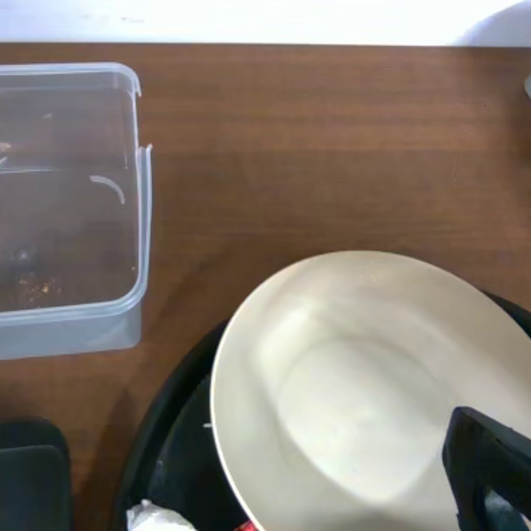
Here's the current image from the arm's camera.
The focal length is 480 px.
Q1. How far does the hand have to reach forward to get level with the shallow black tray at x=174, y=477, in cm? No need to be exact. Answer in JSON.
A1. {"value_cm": 14}

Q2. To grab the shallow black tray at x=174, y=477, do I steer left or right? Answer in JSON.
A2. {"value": "left"}

